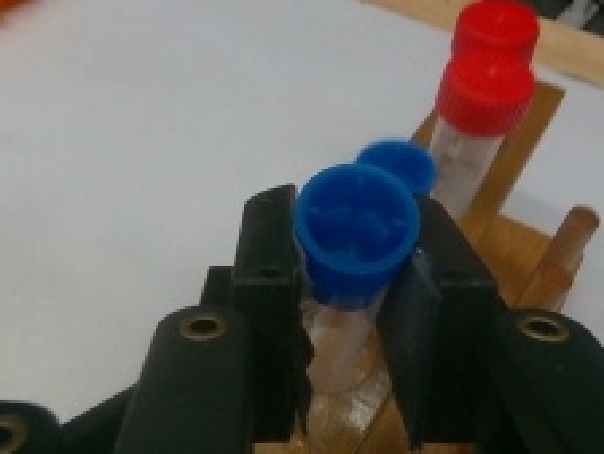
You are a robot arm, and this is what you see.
How far is the blue-capped tube at pixel [355, 237] from the spot at pixel [116, 243] in centimeters? Digits only. It may not be in the frame, in which case answer "null".
Answer:
19
nearer the camera? the spot at pixel [492, 382] or the spot at pixel [234, 227]
Answer:
spot at pixel [492, 382]
From where the camera is, is the spot at pixel [398, 321] the more distant one compared to the spot at pixel [554, 167]? True or false?
Answer:
False.
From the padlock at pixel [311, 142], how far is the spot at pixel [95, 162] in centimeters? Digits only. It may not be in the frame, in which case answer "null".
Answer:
null
